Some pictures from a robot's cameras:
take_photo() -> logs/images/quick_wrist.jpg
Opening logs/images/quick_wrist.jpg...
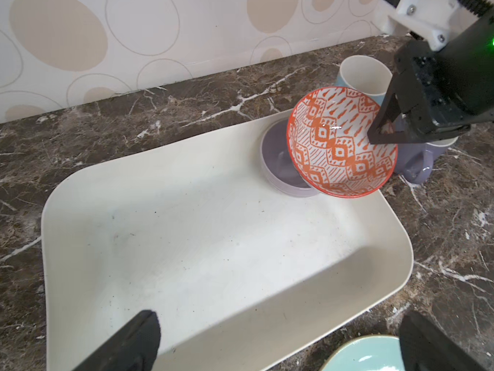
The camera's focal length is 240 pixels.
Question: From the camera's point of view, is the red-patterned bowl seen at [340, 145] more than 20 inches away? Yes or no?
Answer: no

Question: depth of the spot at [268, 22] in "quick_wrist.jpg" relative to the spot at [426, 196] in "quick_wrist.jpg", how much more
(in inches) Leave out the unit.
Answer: 4.1

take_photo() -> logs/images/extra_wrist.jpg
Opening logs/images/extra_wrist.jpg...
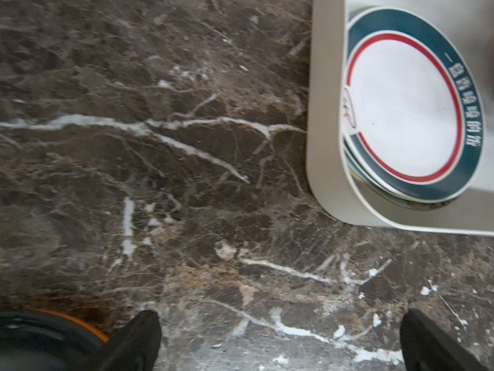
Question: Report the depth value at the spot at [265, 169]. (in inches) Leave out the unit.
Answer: 8.4

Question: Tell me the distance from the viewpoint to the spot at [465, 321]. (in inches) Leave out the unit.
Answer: 8.9

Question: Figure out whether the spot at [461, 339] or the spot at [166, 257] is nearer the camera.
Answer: spot at [166, 257]

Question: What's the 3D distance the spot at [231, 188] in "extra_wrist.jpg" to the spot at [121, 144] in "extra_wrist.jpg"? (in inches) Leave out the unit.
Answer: 3.4

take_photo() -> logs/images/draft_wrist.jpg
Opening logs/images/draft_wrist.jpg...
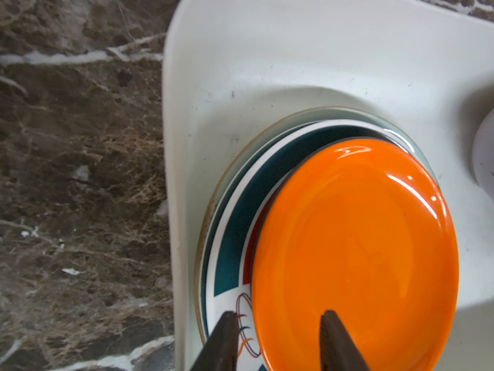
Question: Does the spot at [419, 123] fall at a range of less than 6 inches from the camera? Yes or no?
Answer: no

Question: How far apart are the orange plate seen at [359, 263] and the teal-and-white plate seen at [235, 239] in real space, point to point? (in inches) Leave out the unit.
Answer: 3.3

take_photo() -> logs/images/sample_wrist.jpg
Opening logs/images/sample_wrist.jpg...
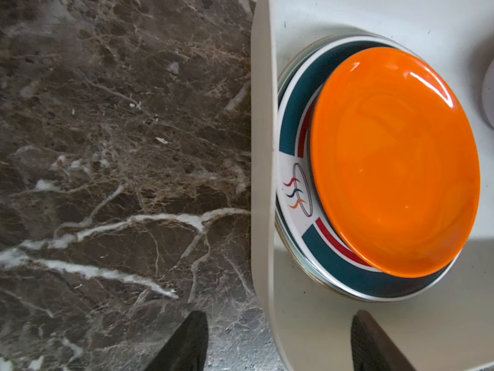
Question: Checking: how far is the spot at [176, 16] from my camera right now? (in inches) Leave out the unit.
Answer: 7.4

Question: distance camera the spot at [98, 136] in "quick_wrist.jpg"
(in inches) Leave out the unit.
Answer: 16.8

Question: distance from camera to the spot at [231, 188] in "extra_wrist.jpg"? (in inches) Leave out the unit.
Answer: 8.2

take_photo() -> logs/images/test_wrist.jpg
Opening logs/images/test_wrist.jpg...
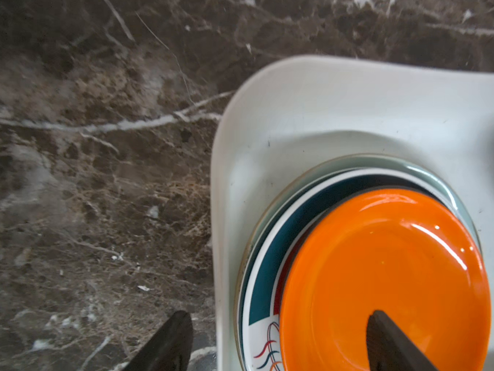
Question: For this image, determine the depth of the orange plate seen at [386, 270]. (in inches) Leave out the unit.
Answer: 6.3

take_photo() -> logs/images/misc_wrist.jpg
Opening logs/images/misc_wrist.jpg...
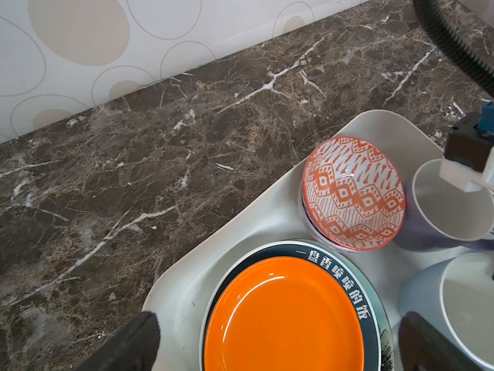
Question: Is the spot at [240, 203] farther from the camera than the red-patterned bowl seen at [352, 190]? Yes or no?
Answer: yes

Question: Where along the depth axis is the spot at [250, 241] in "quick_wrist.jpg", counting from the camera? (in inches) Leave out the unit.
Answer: 13.4

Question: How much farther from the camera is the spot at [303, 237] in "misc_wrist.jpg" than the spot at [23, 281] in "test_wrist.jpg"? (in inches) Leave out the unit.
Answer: 5.1

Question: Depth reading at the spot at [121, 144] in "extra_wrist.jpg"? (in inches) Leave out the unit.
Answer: 7.8

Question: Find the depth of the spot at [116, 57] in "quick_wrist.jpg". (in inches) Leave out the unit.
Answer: 17.2

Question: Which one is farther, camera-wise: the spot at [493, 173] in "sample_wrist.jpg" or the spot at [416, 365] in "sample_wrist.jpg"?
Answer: spot at [493, 173] in "sample_wrist.jpg"

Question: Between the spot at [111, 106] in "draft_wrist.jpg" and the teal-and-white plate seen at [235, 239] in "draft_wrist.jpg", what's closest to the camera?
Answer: teal-and-white plate seen at [235, 239] in "draft_wrist.jpg"

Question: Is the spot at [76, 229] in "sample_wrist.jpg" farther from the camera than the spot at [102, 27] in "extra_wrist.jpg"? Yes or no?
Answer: no

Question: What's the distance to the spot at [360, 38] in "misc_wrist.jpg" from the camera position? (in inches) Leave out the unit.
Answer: 18.0

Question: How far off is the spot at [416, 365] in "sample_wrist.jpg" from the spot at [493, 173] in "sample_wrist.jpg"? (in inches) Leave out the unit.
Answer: 9.1

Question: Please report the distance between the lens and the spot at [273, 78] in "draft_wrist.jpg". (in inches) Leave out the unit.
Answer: 6.9

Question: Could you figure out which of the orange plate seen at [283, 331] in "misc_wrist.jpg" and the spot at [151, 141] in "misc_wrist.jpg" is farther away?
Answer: spot at [151, 141] in "misc_wrist.jpg"

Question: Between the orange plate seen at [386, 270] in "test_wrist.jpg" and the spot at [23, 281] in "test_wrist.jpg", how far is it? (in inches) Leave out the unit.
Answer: 9.5

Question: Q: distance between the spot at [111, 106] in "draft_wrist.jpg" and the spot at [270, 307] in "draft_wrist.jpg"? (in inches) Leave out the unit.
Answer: 5.4

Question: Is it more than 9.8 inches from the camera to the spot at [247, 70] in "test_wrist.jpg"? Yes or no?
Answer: no

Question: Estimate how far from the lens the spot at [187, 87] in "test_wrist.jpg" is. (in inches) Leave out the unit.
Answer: 7.4

